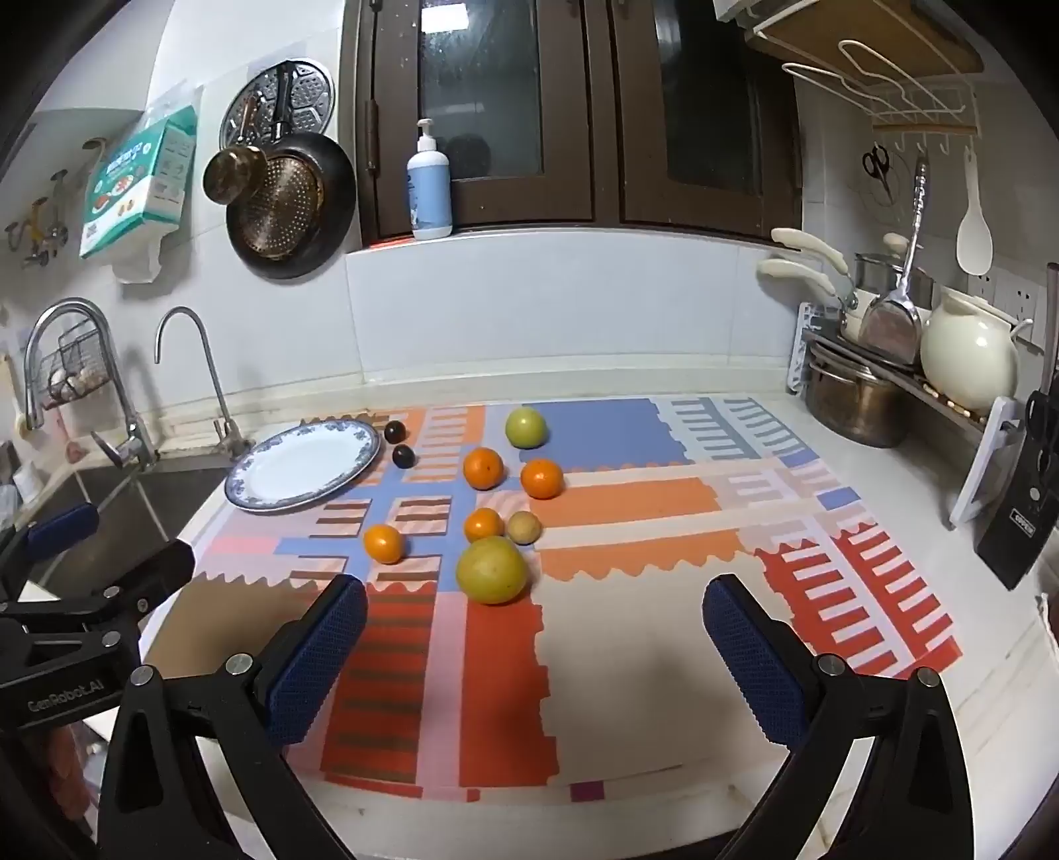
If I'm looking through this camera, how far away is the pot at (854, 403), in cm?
~44.8cm

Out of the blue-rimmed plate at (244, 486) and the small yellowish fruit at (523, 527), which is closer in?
the small yellowish fruit

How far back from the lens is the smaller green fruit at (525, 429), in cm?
~46.0cm

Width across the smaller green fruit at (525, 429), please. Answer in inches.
~2.0in

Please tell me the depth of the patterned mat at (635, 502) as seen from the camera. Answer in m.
~0.383m

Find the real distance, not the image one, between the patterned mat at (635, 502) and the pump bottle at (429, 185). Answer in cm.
~48.2cm

